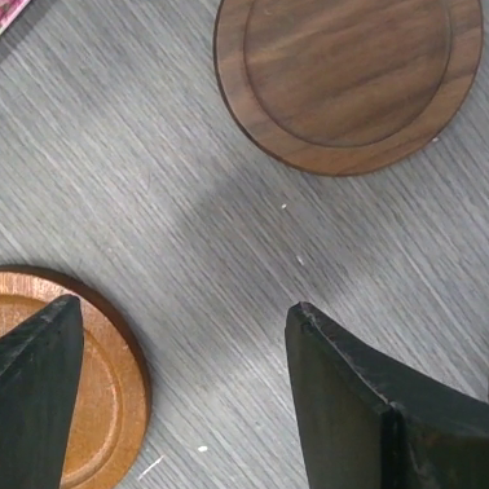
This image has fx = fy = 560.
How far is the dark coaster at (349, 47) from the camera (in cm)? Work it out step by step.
Real size: about 8.9 cm
Edges: (214, 53), (481, 53)
Size in pixels = 481 - 214 = 267 px
Depth = focal length * real size / size in pixels = 560 * 8.9 / 267 = 18.7 cm
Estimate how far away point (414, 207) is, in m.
0.203
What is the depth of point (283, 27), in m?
0.191
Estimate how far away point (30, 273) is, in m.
0.221
